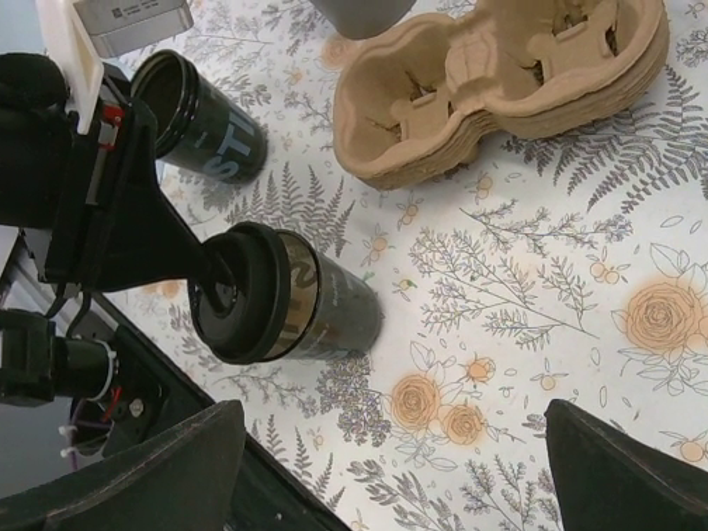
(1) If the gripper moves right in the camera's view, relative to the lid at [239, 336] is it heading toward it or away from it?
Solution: away from it
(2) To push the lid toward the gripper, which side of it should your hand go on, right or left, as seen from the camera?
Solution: left
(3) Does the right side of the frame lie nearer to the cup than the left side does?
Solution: no
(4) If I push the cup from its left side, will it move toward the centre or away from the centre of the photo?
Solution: toward the centre
